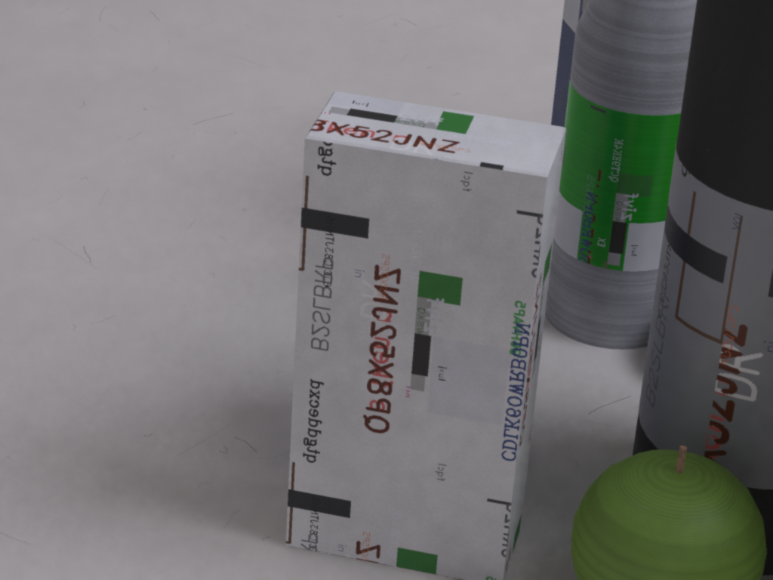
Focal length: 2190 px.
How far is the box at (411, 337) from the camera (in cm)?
84.3
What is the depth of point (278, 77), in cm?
119.6
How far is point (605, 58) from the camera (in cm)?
90.7
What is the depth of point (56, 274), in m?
0.997
